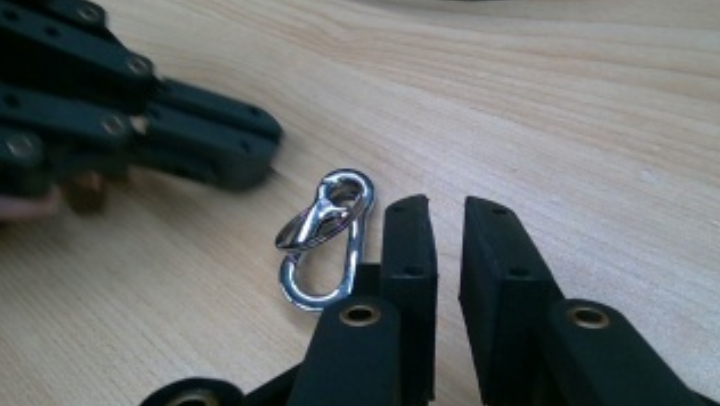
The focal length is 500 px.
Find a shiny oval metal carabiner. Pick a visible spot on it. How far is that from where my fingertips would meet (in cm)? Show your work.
Where the fingertips would meet: pixel (444, 250), depth ≈ 11.2 cm
Shiny oval metal carabiner: pixel (340, 208), depth ≈ 15.4 cm
Ahead = object depth - fingertip depth = 15.4 - 11.2 = 4.2 cm
Right of the fingertips ≈ -2.9 cm
Down from the fingertips ≈ -1.0 cm
Total distance = √(ahead² + right² + down²) = √(4.2² + (-2.9)² + (-1.0)²) = 5.2 cm
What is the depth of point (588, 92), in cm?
16.4
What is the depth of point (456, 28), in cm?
19.5
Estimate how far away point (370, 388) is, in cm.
5.9
